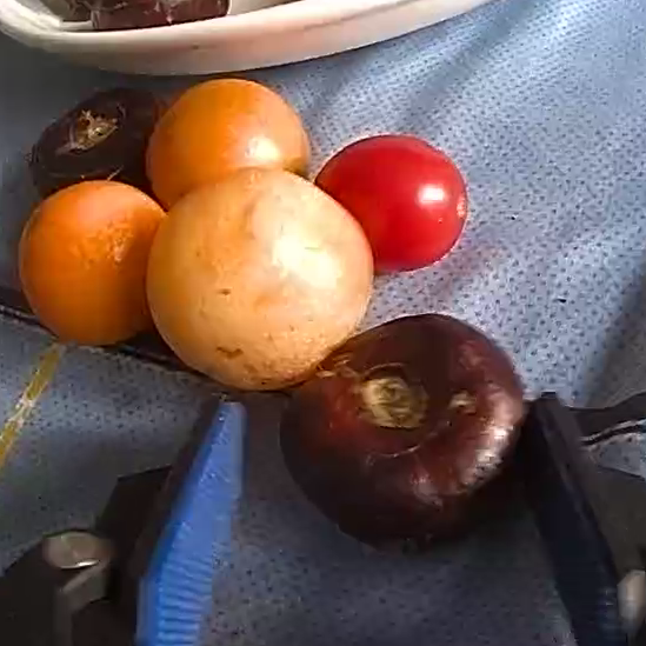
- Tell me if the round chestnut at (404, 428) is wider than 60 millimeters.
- No
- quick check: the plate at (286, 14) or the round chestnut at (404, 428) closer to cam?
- The round chestnut
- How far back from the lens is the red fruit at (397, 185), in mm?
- Around 142 millimeters
